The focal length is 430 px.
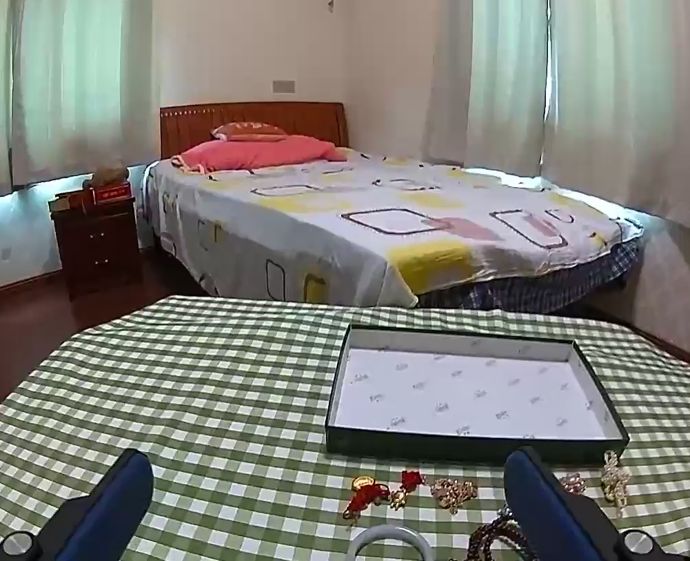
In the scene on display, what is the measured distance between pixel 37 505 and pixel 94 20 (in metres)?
2.597

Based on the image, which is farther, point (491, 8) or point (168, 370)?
point (491, 8)

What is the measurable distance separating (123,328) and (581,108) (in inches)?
76.89

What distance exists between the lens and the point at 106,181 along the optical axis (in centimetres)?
201.7

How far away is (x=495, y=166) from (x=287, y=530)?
6.874 ft

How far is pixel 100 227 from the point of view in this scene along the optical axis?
197.6 cm

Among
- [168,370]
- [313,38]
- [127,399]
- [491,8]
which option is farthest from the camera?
[313,38]

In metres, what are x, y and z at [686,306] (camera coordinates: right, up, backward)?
(1.515, -0.056, -1.427)

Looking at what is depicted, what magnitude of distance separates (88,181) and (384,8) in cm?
221.5

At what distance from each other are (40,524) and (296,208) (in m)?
0.960

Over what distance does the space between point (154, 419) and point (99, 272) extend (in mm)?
1969

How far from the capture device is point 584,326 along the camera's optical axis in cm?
72.6

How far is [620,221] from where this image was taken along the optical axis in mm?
1545

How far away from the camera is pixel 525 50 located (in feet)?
5.704

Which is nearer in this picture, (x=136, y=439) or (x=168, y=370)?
(x=136, y=439)

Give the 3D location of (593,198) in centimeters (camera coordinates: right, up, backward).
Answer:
(115.6, 41.6, -172.4)

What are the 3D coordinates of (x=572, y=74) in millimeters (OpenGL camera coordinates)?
(1044, 984, -1594)

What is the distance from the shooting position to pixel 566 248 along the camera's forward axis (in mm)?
1206

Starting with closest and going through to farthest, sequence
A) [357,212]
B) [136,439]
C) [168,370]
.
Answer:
1. [136,439]
2. [168,370]
3. [357,212]

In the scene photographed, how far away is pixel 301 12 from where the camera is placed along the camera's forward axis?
8.752 feet

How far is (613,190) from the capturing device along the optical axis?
1559mm

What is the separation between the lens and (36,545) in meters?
0.054

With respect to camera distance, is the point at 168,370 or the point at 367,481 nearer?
the point at 367,481
